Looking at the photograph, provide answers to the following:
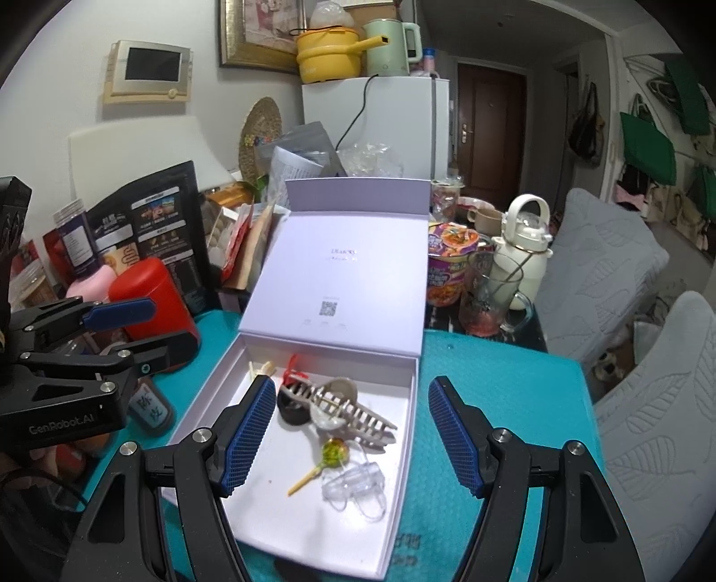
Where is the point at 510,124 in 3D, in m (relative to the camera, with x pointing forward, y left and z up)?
(2.483, -1.998, 2.281)

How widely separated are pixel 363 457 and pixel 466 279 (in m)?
0.27

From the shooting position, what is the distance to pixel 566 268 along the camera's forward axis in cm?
57.2

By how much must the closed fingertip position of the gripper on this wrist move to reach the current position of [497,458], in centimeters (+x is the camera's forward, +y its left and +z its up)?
(-6.2, -4.4, -1.1)

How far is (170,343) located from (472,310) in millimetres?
364

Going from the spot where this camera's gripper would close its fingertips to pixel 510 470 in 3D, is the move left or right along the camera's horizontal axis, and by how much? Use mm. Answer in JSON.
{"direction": "right", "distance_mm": 44}

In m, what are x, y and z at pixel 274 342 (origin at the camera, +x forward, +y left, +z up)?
(0.319, 0.093, -0.044)

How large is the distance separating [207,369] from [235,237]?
21.0 centimetres

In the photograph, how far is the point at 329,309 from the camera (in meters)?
0.32

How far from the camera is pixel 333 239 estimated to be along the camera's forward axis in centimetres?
38.1

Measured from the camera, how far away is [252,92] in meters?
0.63

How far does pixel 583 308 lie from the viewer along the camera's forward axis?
0.47m

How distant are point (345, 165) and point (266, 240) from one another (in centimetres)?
32.3

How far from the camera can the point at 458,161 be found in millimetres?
3081

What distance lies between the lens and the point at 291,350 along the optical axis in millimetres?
320

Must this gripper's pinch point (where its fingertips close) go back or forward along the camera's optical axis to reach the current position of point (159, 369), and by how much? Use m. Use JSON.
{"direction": "back", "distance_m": 0.019}

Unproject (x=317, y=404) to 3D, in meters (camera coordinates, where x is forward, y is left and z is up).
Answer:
(0.241, 0.031, -0.091)

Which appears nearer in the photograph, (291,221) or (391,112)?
(291,221)

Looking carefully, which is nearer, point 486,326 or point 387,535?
point 387,535

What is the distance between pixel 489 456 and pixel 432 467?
0.685 feet

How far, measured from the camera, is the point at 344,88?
2.331 feet

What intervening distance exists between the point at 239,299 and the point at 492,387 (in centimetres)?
39.2

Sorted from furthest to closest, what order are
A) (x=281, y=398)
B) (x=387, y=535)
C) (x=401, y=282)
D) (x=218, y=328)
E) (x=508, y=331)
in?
(x=218, y=328)
(x=508, y=331)
(x=401, y=282)
(x=281, y=398)
(x=387, y=535)

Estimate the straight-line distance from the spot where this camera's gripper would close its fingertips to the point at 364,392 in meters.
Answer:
0.20

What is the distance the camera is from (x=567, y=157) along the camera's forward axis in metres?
1.74

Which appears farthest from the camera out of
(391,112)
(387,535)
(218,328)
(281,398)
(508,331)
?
(391,112)

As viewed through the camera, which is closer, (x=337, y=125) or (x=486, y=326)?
(x=486, y=326)
